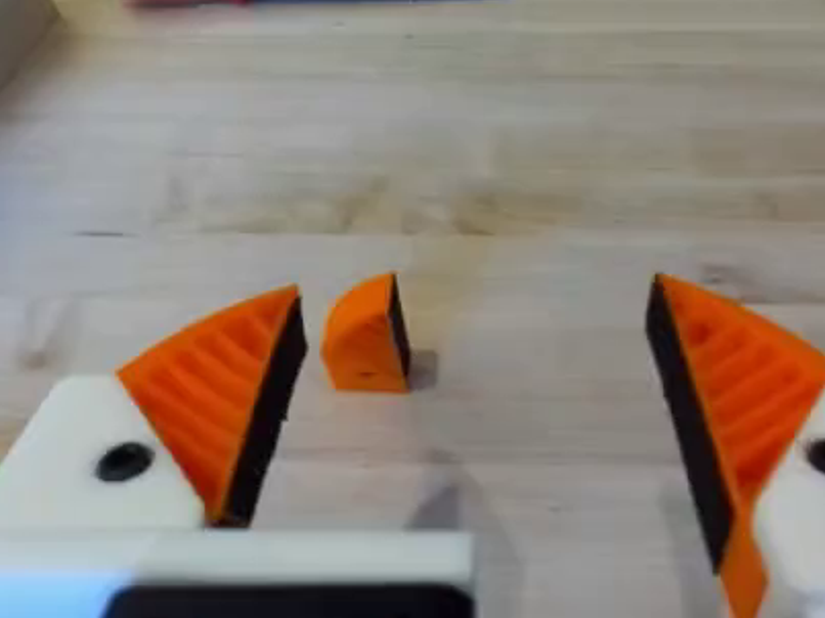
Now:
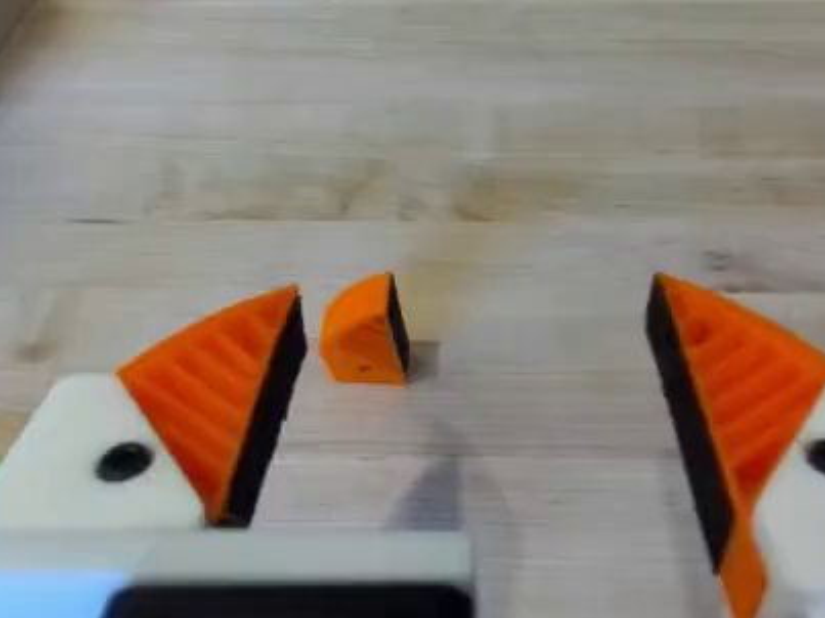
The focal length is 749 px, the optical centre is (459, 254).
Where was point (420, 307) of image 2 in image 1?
[421, 318]
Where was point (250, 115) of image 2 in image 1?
[257, 134]
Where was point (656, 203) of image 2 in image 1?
[653, 219]
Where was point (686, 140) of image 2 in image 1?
[682, 159]
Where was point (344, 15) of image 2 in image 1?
[350, 41]
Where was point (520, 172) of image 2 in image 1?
[520, 189]
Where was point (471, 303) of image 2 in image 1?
[472, 314]
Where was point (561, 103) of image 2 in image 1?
[560, 124]
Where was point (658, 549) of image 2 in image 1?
[658, 556]
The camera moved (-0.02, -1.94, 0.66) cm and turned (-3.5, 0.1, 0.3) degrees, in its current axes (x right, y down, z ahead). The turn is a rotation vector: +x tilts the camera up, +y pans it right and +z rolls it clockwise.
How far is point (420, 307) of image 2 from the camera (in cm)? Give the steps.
In image 1: (421, 318)
Lens distortion: small
Corrected for the turn = (421, 318) rotated by (3.5, -0.1, -0.3) degrees = (420, 272)
Disparity in y = 272 − 307 = -35 px
Pixels from centre = 272 − 254 = 18 px
Depth = (focal length × move down − pixels from centre × move ahead) ÷ disparity = (749 × (-1.94) − 18 × 0.66) ÷ (-35) = (-1453.06 − 11.88) ÷ (-35) = -1464.94 ÷ (-35) = 41.9 cm
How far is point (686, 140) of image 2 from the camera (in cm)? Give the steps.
In image 1: (682, 159)
Lens distortion: small
Corrected for the turn = (682, 159) rotated by (3.5, -0.1, -0.3) degrees = (682, 111)
Disparity in y = 111 − 140 = -29 px
Pixels from centre = 111 − 254 = -143 px
Depth = (focal length × move down − pixels from centre × move ahead) ÷ disparity = (749 × (-1.94) − (-143) × 0.66) ÷ (-29) = (-1453.06 − (-94.38)) ÷ (-29) = -1358.68 ÷ (-29) = 46.9 cm
